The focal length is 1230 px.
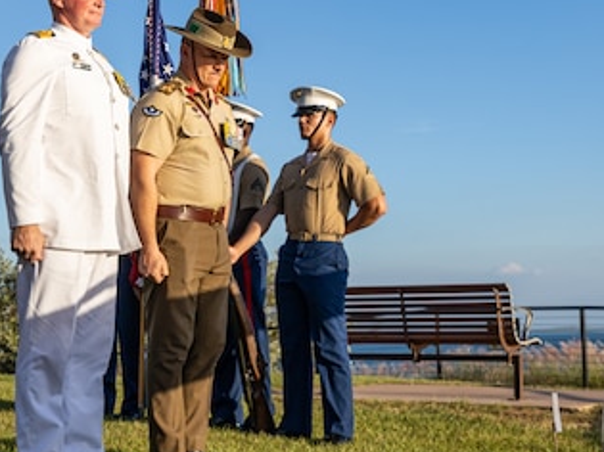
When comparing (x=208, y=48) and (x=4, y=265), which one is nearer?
(x=208, y=48)

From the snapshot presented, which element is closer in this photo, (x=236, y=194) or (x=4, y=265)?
(x=236, y=194)

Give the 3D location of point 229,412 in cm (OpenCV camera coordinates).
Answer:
(-51, 131, 870)

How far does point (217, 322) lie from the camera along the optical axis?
593 cm

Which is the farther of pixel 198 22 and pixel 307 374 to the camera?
pixel 307 374

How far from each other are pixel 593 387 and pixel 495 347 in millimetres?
1757

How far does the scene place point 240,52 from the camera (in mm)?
6154

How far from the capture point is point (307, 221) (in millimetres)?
7705

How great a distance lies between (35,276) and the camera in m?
5.31

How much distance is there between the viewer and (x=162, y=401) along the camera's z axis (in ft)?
19.0

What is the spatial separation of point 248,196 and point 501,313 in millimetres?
3176

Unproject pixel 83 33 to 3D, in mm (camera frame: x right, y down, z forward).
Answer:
(-988, -872, 5549)

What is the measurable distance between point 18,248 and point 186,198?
38.1 inches

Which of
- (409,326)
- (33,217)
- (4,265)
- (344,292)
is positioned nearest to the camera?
(33,217)

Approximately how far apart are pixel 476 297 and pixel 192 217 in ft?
19.2

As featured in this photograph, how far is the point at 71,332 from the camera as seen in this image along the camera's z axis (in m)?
5.34

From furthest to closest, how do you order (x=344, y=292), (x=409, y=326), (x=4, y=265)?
1. (x=4, y=265)
2. (x=409, y=326)
3. (x=344, y=292)

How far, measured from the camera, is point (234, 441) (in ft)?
24.3

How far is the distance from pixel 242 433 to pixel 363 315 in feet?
14.8

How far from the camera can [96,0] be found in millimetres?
5527

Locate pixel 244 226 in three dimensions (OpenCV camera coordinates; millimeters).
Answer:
(-415, 5, 8909)

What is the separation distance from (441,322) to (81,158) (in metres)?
6.77

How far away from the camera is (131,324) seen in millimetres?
9596
